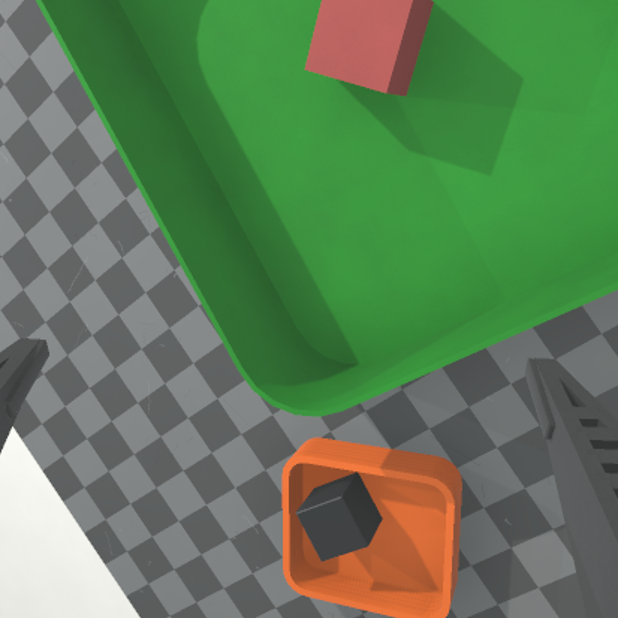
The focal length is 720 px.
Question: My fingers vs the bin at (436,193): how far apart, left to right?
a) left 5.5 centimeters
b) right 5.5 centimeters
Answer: b) right 5.5 centimeters

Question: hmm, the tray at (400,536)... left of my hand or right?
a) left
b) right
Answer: b) right

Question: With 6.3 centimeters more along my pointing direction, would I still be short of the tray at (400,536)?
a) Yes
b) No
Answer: a) Yes

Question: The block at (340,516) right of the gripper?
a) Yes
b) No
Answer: a) Yes

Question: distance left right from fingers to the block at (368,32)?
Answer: right 2.0 centimeters

